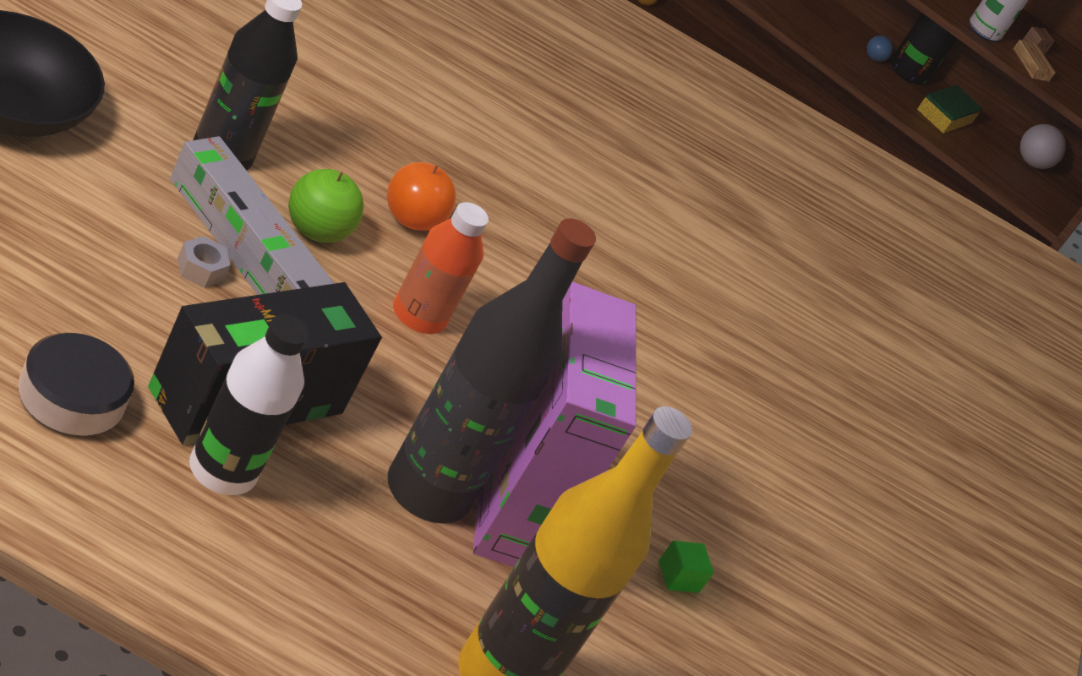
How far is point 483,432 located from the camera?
1.59m

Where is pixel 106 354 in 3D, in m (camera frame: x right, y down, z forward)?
(-0.344, 0.013, 1.590)

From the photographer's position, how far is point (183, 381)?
1.59 meters

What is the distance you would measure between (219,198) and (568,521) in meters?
0.52

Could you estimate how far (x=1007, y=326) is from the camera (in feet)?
7.33

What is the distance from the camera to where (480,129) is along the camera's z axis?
6.829 feet

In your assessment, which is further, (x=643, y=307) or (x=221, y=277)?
(x=643, y=307)

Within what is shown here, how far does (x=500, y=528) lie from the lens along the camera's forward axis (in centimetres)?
163.1

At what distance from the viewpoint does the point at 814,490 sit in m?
1.89

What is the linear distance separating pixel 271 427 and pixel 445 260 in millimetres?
288

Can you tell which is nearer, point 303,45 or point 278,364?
point 278,364

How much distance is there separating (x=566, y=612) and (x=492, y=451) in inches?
7.42

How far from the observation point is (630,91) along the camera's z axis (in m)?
2.25

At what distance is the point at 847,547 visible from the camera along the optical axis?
185.5cm

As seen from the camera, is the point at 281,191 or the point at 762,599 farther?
the point at 281,191

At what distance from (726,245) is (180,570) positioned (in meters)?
0.81

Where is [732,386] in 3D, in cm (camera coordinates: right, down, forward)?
(18.6, 4.7, 195.4)
